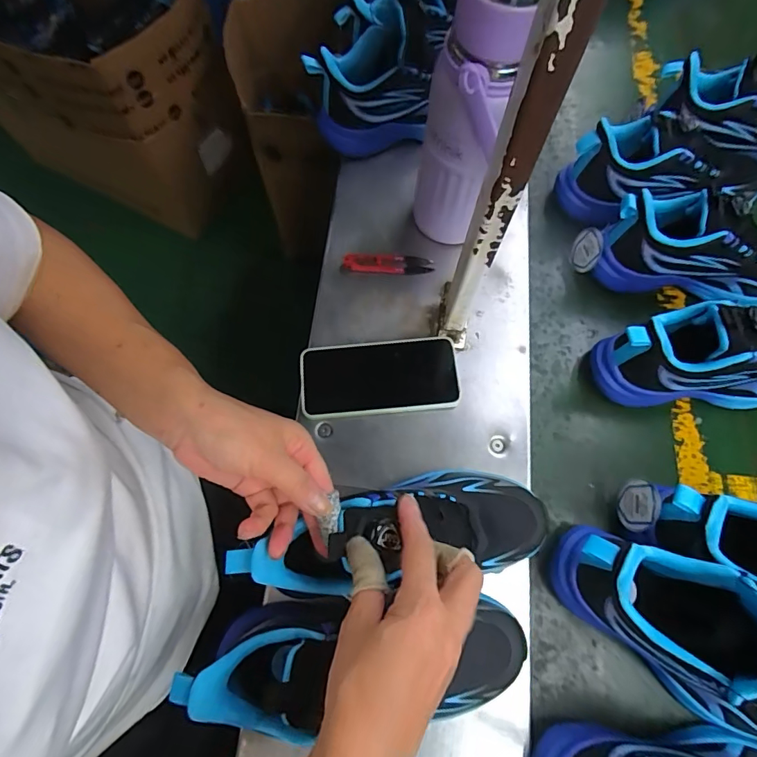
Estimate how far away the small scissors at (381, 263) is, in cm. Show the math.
Opposite edges: (341, 262), (434, 266)
True size across the view ≈ 10.5 cm
Apparent size = √((434 − 341)² + (266 − 262)²) = 93 px
Focal length ≈ 450 px
Distance from the camera = focal length × true size / apparent size = 450 × 10.5 / 93 = 50.8 cm
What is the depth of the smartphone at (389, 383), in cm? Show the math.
Opposite edges: (300, 385), (457, 371)
True size across the view ≈ 16.2 cm
Apparent size = √((457 − 300)² + (385 − 371)²) = 158 px
Distance from the camera = focal length × true size / apparent size = 450 × 16.2 / 158 = 46.1 cm
